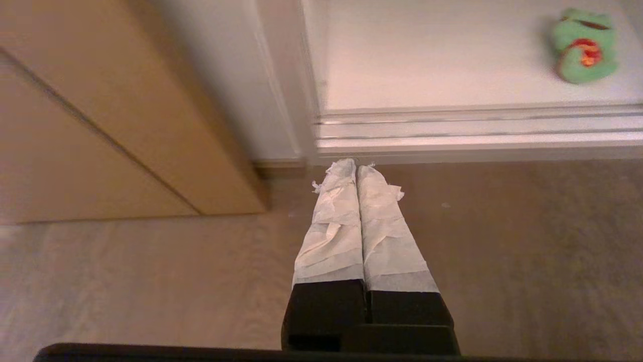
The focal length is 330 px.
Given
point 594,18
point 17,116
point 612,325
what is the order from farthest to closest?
point 594,18 > point 612,325 > point 17,116

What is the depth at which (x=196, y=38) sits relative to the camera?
0.444 metres

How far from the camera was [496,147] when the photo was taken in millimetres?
727

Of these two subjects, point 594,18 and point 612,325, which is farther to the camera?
point 594,18

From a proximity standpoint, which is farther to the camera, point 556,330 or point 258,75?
point 556,330

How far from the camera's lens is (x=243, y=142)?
0.678 metres

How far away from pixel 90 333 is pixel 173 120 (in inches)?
21.97

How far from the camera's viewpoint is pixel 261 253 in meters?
0.725

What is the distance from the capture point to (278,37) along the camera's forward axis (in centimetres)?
46.1

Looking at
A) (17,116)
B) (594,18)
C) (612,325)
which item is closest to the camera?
(17,116)

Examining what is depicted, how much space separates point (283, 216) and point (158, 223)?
0.997ft

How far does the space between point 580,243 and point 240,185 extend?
0.704m

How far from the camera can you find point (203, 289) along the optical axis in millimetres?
705

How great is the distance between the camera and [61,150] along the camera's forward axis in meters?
0.496

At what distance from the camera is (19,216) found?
0.762 meters

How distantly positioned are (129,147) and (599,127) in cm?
92.3

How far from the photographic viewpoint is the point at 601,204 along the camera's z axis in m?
0.703

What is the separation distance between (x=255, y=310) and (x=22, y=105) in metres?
0.508

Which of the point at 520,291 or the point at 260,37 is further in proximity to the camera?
the point at 520,291

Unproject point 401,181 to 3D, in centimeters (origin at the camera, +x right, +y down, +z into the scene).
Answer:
(18.5, -1.0, 75.7)

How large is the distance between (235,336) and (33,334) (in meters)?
0.448

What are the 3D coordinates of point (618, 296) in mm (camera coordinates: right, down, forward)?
(573, 214, 627)

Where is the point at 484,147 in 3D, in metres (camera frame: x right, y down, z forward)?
(0.364, -0.086, 0.729)
